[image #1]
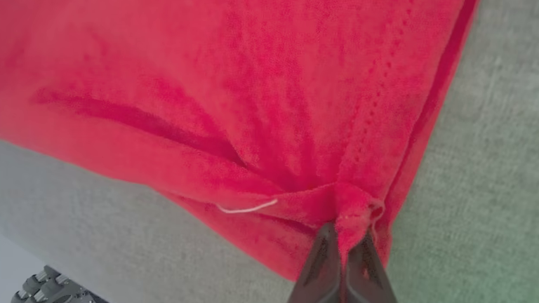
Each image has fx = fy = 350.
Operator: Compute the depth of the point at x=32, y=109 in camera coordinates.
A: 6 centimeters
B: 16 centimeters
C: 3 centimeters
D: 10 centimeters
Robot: B
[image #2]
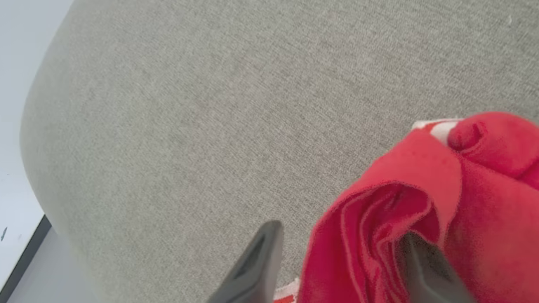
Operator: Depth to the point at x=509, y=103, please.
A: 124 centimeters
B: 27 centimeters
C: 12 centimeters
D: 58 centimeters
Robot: C
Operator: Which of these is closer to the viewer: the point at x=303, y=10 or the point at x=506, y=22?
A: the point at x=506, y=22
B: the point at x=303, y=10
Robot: A
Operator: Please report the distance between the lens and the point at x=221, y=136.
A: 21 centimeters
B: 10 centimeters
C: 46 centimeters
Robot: A
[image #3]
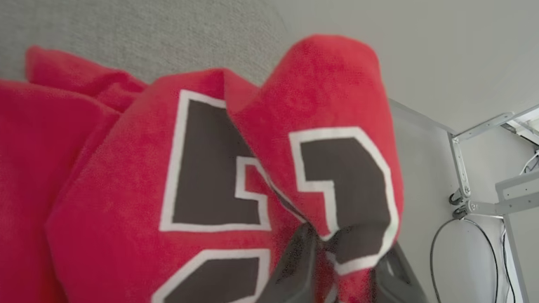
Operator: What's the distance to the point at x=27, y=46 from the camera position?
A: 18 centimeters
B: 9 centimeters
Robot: A
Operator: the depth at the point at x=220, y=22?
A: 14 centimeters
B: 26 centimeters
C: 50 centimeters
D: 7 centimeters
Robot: B
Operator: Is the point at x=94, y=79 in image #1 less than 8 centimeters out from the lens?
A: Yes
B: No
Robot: B
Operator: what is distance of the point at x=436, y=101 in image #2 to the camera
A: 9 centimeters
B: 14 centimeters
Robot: B
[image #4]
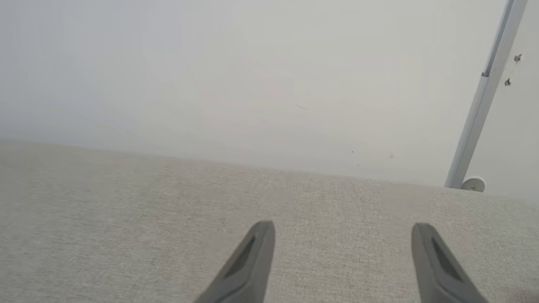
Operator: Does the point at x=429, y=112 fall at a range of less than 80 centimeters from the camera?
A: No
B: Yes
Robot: B
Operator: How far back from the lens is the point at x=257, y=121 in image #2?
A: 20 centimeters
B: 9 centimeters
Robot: A
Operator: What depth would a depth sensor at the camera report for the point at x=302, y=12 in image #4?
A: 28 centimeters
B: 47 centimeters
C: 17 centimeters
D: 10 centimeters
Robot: B
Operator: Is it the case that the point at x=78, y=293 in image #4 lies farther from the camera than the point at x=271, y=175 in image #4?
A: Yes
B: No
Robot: B
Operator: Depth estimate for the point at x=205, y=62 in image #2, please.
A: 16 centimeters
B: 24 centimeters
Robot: B
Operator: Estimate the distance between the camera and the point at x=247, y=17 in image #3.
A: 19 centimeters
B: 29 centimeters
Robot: B
